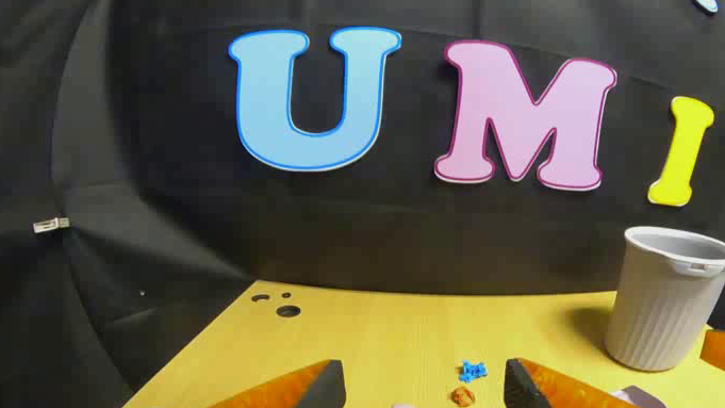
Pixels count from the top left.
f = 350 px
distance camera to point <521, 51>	512 mm
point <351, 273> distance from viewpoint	743 mm
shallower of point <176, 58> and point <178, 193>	Point <176, 58>
